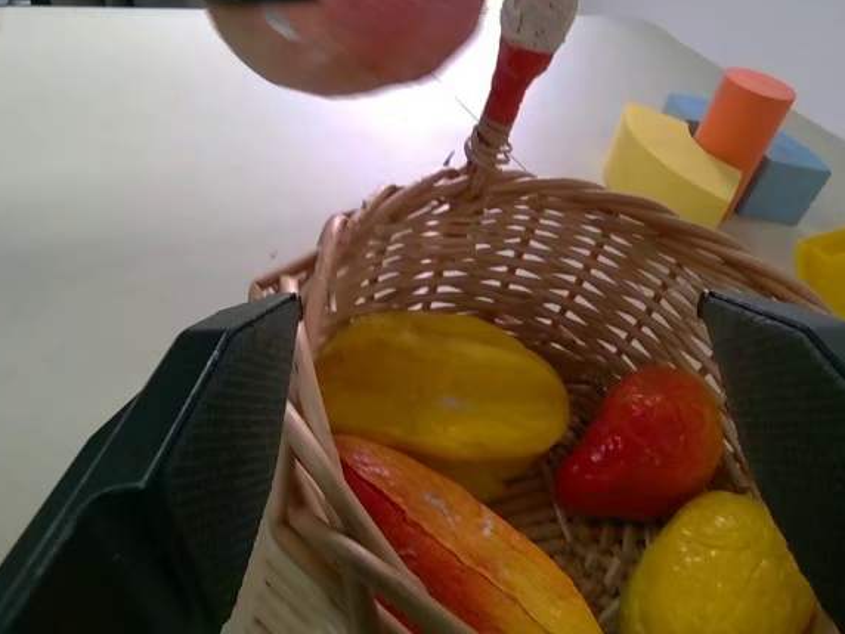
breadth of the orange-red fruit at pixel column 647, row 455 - 43 millimetres.
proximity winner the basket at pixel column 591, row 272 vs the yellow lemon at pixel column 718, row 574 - The yellow lemon.
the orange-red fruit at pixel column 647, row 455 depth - 198 millimetres.
